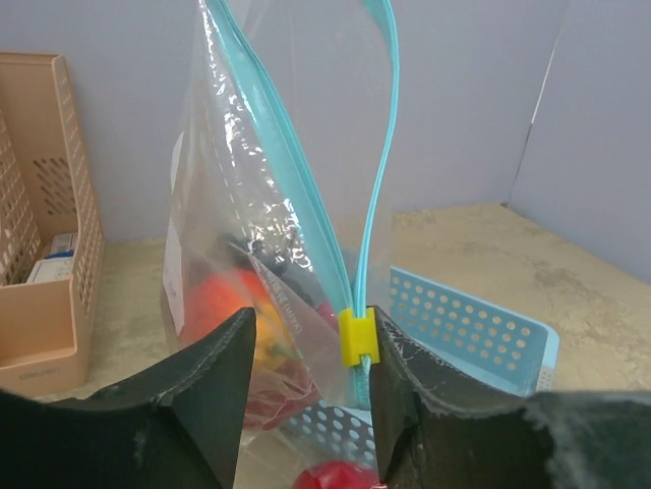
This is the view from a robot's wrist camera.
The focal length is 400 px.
Between the point at (418,327) and the point at (406,391), the one closer to the camera is the point at (406,391).
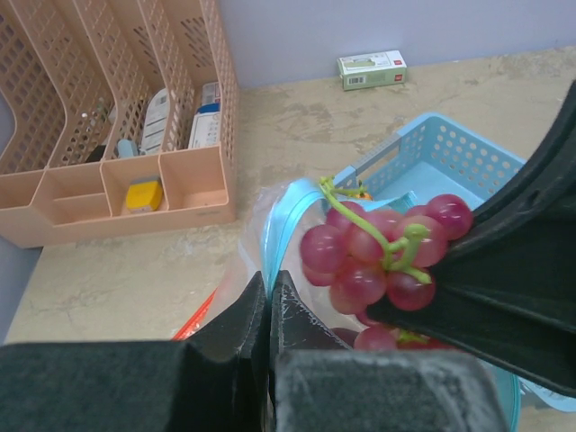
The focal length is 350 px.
Between the point at (351,310) and the point at (74,250), the one closer to the camera is the point at (351,310).
